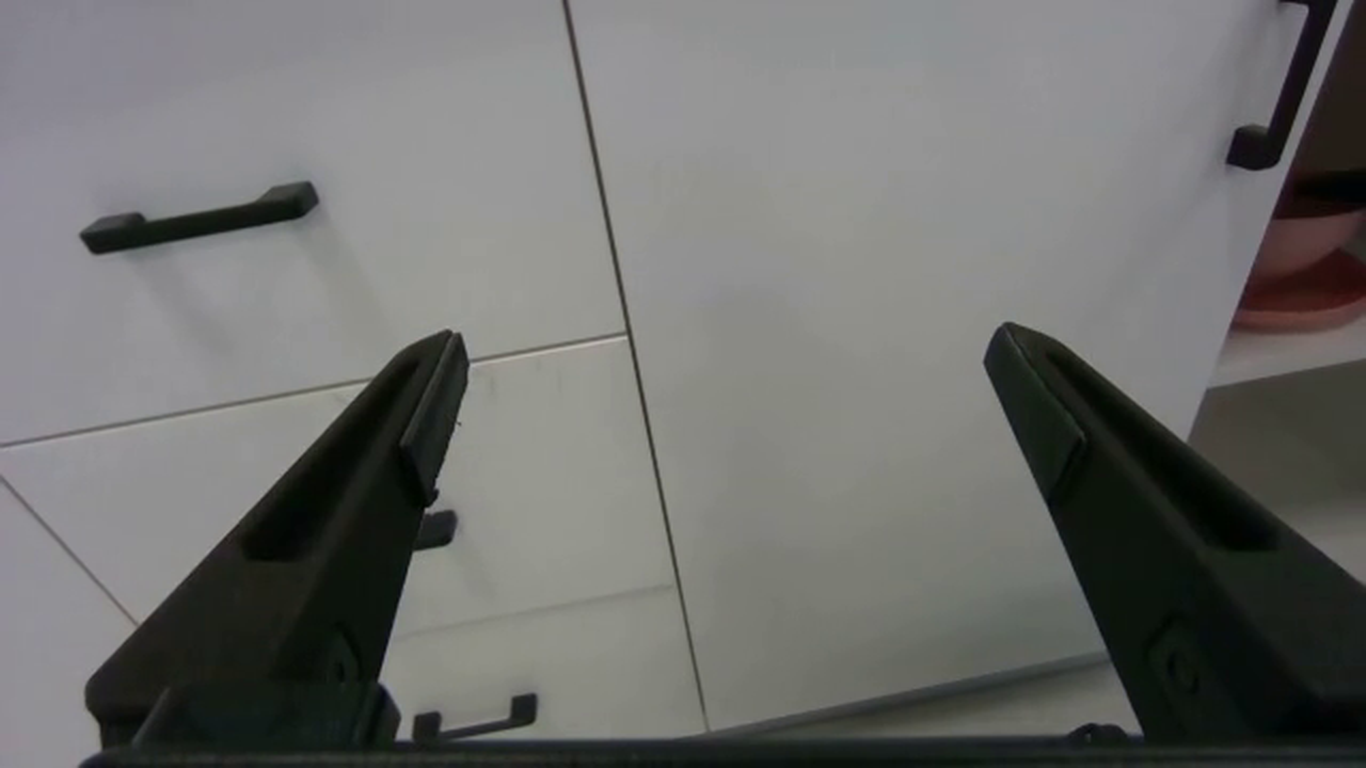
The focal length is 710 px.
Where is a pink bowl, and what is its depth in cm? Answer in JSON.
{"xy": [1303, 242], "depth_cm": 54.9}
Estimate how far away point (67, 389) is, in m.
0.385
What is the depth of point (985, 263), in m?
0.414
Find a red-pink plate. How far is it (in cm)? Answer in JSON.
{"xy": [1311, 299], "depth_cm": 55.4}
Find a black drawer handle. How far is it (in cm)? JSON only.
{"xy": [120, 233], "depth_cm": 32.2}
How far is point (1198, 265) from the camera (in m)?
0.440
